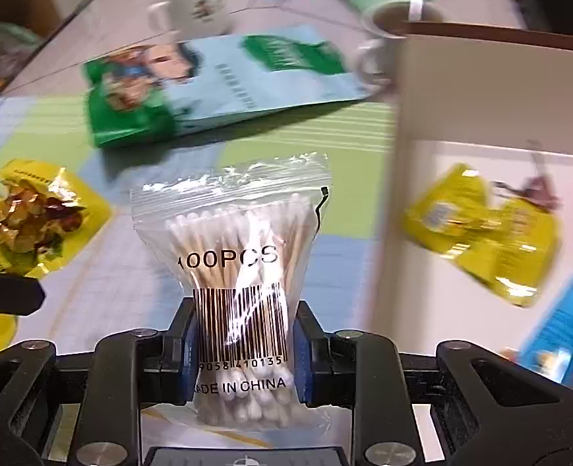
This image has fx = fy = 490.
From where the picture was taken, point (510, 183) is about 14.9 inches away.
Seen from the camera, point (230, 0) lies further off than point (535, 390) by about 23.7 inches.
The distance from point (261, 250) to point (254, 320) is 0.8 inches.
Measured point to point, point (230, 0) and point (510, 183) are 19.9 inches apart.
Of the pair point (96, 266) and point (254, 320), the one farther out is point (96, 266).
The distance from the camera to point (178, 144) is 18.1 inches.
Point (261, 250) is at a depth of 5.6 inches.
